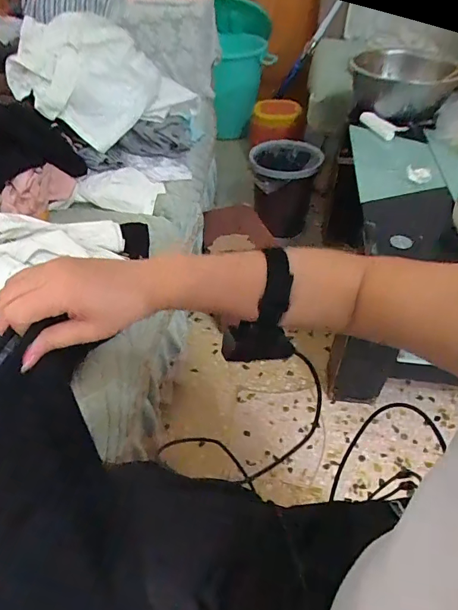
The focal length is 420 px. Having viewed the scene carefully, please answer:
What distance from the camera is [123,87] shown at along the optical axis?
0.944 m

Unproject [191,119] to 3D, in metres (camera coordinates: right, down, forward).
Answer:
(-0.096, -0.479, 1.101)

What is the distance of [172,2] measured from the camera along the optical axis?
116.7 cm

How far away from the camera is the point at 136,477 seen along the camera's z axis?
485 millimetres

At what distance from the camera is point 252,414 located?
1.099 m

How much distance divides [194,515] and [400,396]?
81.0cm

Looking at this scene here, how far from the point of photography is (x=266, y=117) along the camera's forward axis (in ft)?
5.014

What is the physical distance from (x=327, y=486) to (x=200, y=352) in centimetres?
47.2

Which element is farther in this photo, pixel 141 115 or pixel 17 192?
pixel 141 115

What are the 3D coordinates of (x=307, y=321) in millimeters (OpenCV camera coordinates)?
(77, 16, 419)

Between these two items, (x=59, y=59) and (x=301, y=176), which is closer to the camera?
(x=59, y=59)

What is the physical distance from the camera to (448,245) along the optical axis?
807 millimetres

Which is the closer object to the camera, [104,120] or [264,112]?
[104,120]

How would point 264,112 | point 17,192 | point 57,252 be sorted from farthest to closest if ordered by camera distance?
1. point 264,112
2. point 17,192
3. point 57,252

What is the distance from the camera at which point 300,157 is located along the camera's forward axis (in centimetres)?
141.0

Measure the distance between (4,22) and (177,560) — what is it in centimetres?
123.8

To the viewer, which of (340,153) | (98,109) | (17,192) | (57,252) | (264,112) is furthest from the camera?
(264,112)

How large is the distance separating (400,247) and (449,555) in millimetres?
681

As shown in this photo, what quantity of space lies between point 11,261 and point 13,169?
28.3cm

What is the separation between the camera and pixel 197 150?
1155 mm

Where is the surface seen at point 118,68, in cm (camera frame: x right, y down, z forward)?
(-24.5, -52.2, 93.8)

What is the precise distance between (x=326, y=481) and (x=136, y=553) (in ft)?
2.085

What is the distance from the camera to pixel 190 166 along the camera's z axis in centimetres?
110.3
